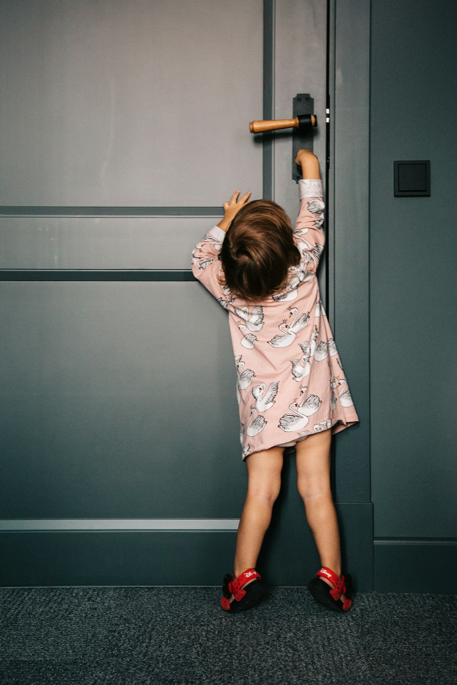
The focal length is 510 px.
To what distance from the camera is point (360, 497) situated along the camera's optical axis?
1244 millimetres

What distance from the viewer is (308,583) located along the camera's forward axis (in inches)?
46.4

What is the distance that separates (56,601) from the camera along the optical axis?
1192 millimetres

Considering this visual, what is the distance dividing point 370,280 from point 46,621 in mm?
1072

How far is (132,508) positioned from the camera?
127cm

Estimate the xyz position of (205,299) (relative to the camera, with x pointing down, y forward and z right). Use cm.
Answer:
(-11, 127, -6)

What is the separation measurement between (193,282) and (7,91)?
659 millimetres

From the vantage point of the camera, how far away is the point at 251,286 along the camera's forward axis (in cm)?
112

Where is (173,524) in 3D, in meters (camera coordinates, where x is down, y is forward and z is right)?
(0.45, 1.26, -0.14)

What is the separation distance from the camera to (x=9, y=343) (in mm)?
1277

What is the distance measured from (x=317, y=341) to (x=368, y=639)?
63 cm

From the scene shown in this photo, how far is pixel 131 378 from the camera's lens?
128 cm

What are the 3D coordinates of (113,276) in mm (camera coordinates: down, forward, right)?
(-166, 1270, -287)

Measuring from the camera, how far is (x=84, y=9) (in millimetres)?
1255

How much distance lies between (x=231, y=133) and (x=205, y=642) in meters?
1.15

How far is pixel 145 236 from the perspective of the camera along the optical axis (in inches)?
49.8

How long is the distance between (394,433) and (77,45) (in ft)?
4.05

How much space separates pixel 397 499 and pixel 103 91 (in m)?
1.24
